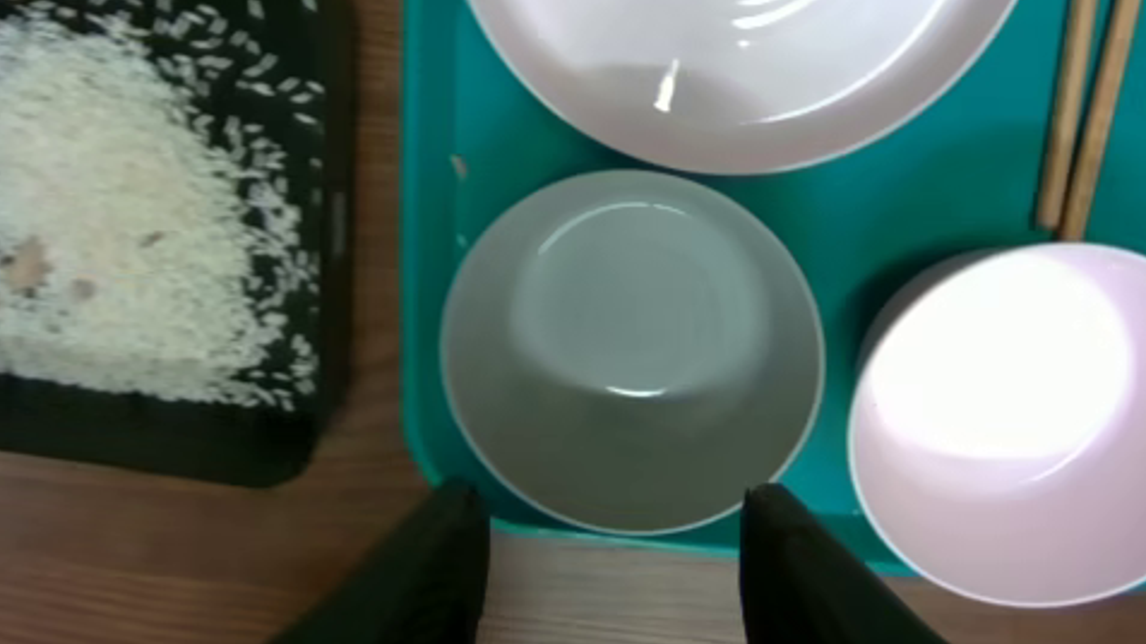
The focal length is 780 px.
Question: Tell me the width of the grey-white bowl located at column 633, row 344 in the real world.
Answer: 12.2 cm

Question: What is the depth value of the grey-white bowl located at column 633, row 344?
Answer: 28.7 cm

